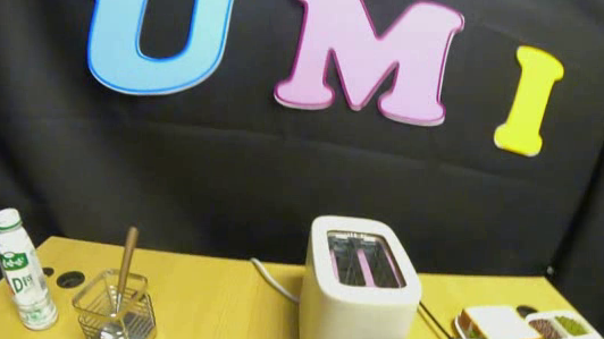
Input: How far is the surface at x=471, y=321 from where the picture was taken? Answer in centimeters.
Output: 46.4
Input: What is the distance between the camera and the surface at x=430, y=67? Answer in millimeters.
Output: 726
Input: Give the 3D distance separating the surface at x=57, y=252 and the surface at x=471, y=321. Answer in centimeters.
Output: 81.6
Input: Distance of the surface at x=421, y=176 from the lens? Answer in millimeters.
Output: 793
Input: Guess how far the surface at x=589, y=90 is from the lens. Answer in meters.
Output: 0.752
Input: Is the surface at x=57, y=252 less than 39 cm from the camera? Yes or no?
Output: No
